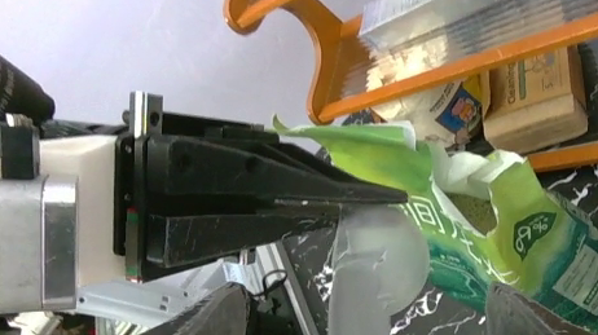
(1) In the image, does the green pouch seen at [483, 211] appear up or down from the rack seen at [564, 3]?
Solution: down
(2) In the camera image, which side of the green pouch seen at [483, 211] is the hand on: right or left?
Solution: left
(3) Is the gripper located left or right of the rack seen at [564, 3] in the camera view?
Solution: left
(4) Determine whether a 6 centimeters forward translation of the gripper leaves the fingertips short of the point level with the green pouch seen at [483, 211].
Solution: Yes.
